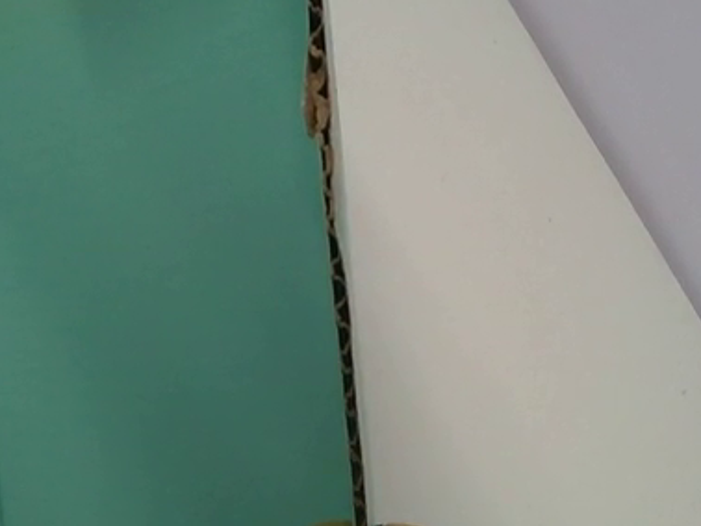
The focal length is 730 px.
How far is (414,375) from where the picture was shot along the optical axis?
305mm

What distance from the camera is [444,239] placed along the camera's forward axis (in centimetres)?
35.7

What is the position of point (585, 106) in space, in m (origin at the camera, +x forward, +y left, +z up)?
(0.509, -0.165, 0.110)

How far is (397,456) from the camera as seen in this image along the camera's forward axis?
0.923 feet

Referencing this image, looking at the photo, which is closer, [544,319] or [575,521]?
[575,521]

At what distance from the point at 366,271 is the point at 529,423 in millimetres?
108

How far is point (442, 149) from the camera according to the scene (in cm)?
39.0

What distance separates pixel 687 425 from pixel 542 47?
0.906 ft

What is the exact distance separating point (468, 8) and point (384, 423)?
0.306 metres

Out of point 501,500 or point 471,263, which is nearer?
point 501,500

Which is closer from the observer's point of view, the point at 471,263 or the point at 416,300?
the point at 416,300

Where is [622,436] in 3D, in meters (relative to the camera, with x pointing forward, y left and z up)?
(0.376, -0.144, -0.092)

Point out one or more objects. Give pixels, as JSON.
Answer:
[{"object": "paper box", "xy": [145, 317]}]

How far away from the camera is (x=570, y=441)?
0.348 metres

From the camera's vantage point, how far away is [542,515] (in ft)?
1.032

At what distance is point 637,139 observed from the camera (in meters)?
0.491

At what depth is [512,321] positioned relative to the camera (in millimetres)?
362

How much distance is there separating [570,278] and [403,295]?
137 millimetres
